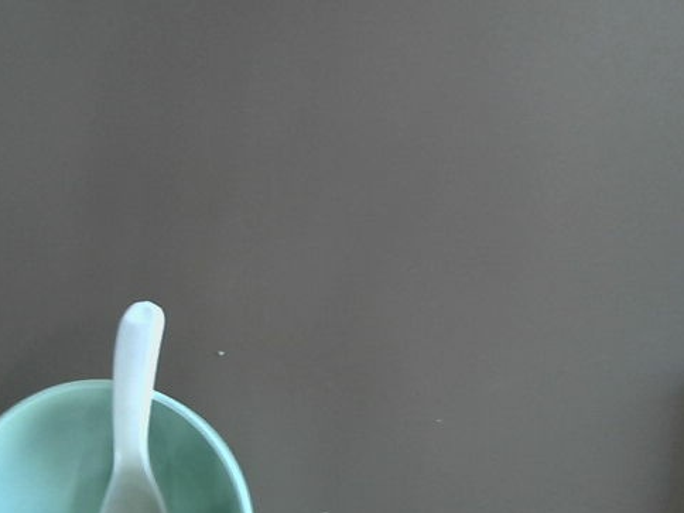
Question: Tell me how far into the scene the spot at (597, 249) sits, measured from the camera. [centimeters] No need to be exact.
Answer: About 31 cm.

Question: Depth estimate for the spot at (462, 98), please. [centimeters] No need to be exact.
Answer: Around 33 cm.

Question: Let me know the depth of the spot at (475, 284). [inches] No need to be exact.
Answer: 12 in from the camera.

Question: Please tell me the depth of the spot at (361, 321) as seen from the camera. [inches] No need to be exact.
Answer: 12 in, roughly.

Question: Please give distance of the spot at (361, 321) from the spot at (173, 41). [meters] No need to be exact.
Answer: approx 0.18 m

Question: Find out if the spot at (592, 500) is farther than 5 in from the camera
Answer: yes

